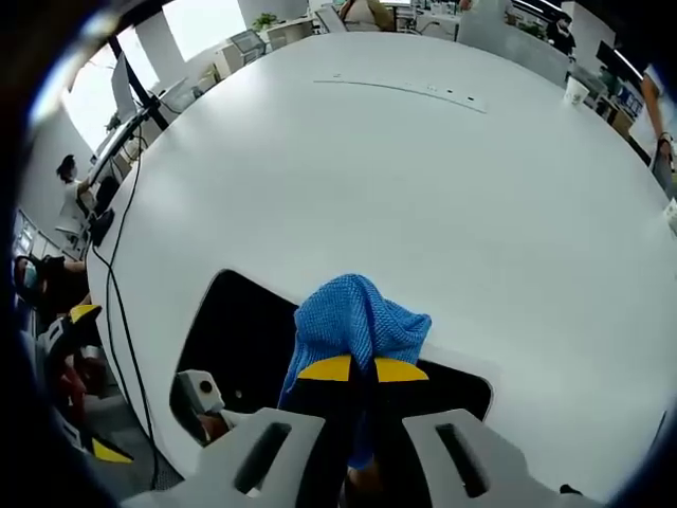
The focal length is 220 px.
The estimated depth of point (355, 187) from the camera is 18 cm.
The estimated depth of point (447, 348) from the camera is 12 cm.
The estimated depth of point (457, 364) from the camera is 12 cm.
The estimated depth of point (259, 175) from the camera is 20 cm.
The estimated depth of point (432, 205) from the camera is 17 cm.
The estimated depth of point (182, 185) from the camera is 23 cm.
